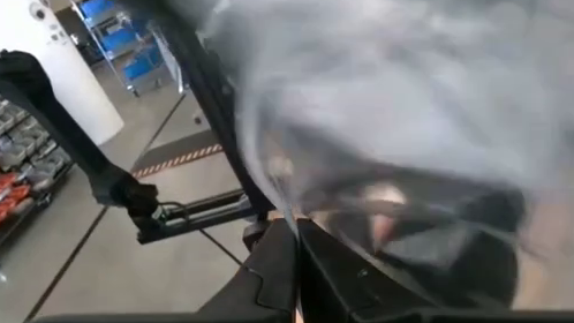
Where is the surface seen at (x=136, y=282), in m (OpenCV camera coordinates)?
(-0.829, 0.663, 1.985)

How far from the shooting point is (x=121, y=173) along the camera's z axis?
26.87 inches

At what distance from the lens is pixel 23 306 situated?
7.040ft

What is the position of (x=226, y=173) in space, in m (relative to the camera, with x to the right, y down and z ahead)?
(-0.430, 0.085, 2.618)

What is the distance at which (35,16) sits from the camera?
330.6cm

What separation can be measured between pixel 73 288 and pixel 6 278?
31.86 inches

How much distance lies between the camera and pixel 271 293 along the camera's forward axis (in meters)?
0.063

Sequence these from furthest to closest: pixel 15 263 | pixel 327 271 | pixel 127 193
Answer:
pixel 15 263
pixel 127 193
pixel 327 271

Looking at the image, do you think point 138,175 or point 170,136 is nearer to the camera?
point 138,175

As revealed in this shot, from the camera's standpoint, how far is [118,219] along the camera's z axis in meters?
2.655

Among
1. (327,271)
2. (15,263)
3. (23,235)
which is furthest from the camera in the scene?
(23,235)

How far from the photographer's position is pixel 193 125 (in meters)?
3.589

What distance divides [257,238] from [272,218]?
0.153 feet

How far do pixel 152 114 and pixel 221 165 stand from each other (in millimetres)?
1938

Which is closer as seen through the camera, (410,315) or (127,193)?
(410,315)

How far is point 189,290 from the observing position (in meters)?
1.805

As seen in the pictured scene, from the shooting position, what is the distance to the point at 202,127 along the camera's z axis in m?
3.478

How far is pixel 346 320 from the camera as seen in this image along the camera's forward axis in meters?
0.062

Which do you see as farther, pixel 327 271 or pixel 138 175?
pixel 138 175

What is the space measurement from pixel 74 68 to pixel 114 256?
2.233 m

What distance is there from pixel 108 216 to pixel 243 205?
2451 millimetres

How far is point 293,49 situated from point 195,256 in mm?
2036

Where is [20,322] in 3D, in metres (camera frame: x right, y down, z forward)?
(-1.556, 0.938, 2.031)
